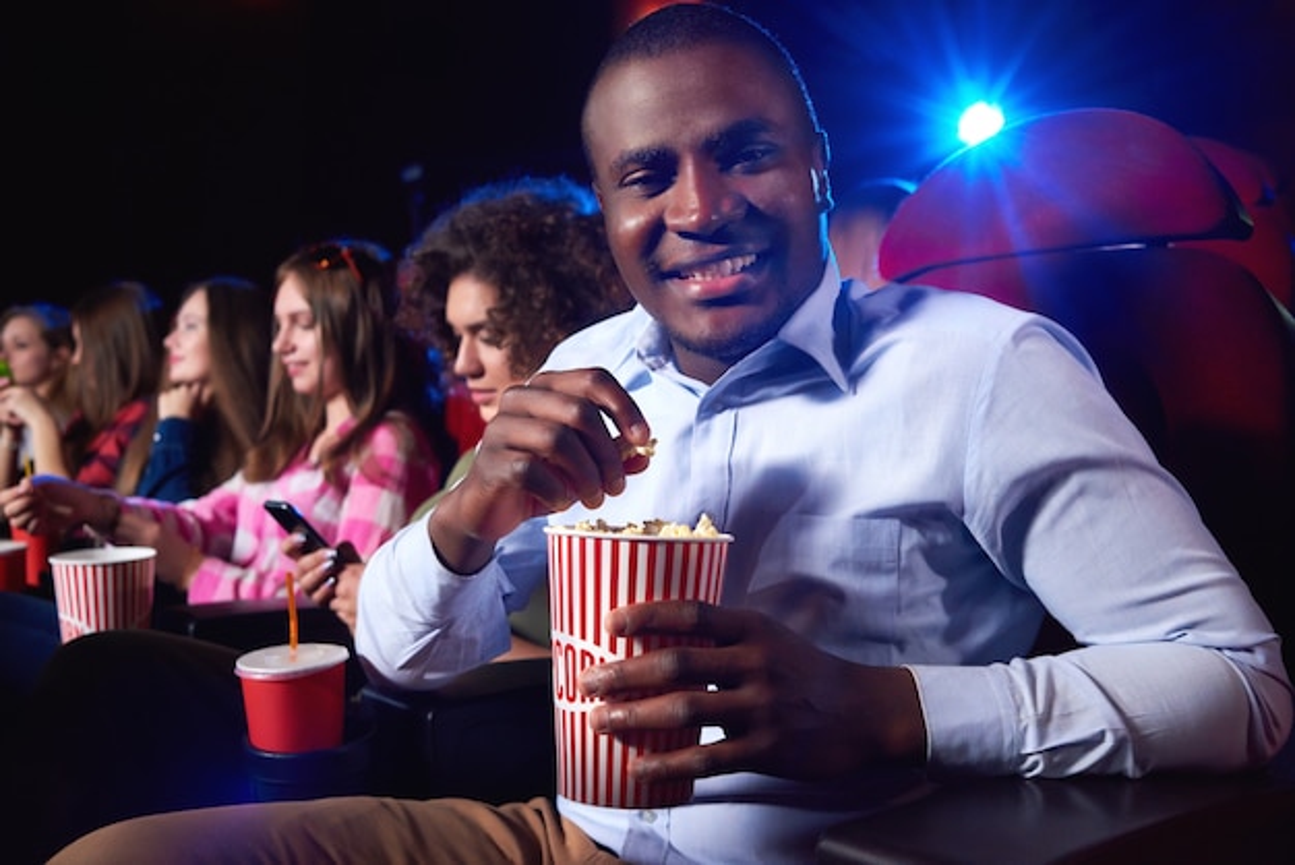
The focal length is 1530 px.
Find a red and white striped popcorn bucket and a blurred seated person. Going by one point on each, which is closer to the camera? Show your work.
Red and white striped popcorn bucket: at (588, 644), depth ≈ 98.9 cm
Blurred seated person: at (509, 301), depth ≈ 190.4 cm
Compare the depths: 98.9 < 190.4
Closer to the camera: red and white striped popcorn bucket
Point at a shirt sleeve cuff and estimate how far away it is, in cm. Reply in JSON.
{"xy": [967, 721], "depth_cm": 103.4}
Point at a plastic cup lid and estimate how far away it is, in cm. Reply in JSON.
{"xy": [290, 661], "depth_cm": 133.4}
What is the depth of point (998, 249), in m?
1.359
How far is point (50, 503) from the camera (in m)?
2.095
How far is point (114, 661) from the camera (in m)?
1.481
